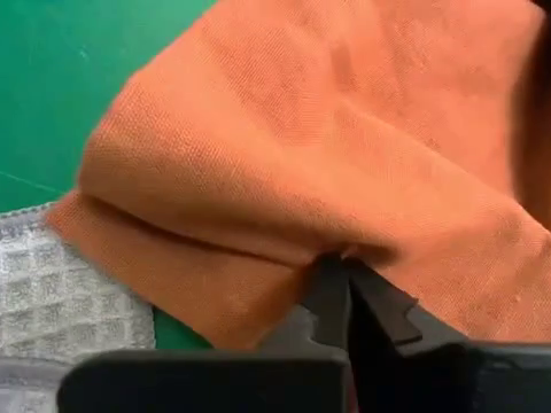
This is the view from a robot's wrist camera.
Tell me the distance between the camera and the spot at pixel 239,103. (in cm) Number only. 9.5
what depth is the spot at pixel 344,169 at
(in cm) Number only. 9.7
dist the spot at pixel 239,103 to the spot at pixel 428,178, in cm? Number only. 5.4
